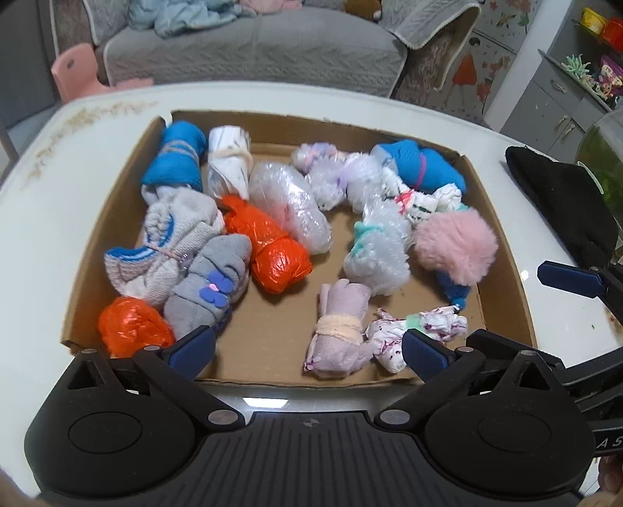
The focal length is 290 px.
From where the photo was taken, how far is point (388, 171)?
24.7 centimetres

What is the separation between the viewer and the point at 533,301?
0.848 feet

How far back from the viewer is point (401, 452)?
44 millimetres

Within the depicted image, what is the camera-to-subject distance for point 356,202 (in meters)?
0.23

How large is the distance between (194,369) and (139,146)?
0.19 meters

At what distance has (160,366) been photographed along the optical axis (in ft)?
0.27

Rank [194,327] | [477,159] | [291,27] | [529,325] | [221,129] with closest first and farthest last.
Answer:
1. [194,327]
2. [529,325]
3. [221,129]
4. [477,159]
5. [291,27]

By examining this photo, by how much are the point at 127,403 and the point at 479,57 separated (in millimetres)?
1693

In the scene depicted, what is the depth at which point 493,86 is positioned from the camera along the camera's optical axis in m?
1.16

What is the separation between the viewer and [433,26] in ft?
2.41

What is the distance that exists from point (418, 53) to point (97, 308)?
1.25 metres

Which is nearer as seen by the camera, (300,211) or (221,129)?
(300,211)

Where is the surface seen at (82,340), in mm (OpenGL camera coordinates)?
(-138, -46, -132)

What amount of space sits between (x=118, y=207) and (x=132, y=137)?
6.81 inches

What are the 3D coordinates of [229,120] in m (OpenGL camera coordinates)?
(-0.080, 0.139, -0.252)

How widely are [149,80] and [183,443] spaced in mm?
1191

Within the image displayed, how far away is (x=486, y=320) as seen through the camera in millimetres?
225

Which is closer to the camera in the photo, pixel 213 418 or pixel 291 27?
pixel 213 418

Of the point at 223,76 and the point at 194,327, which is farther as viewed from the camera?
the point at 223,76

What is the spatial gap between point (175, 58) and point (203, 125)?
0.88m

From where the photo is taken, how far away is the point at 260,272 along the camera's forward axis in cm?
18.7

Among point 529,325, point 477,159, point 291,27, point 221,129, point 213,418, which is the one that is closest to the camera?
point 213,418

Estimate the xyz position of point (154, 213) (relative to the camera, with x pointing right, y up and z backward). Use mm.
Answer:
(-99, 32, -164)
